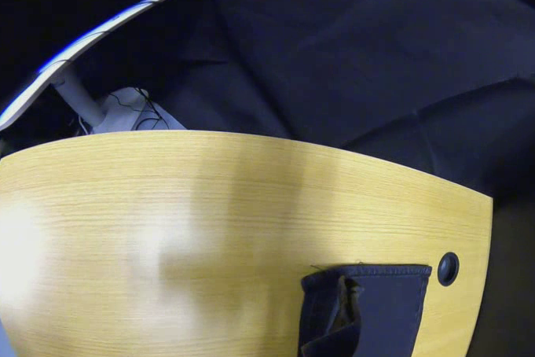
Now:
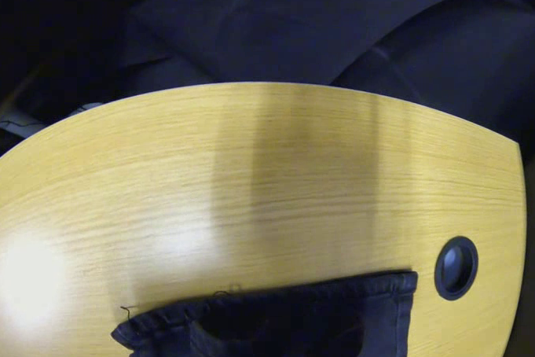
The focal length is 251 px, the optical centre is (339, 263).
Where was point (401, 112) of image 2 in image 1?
[438, 182]
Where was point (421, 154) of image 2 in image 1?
[443, 209]
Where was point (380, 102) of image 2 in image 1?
[429, 176]
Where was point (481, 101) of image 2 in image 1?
[480, 163]
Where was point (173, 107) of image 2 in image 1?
[333, 157]
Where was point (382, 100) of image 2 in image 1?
[430, 174]
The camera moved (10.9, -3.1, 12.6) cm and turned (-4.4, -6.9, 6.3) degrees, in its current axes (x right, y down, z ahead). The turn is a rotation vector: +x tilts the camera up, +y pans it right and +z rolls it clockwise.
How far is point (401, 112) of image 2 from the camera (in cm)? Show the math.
Same point in image 1: (438, 182)
Lens distortion: too large to triangulate
Depth ≈ 16.4 cm
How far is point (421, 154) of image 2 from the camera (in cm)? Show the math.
Same point in image 1: (443, 209)
Lens distortion: too large to triangulate
Depth ≈ 17.9 cm
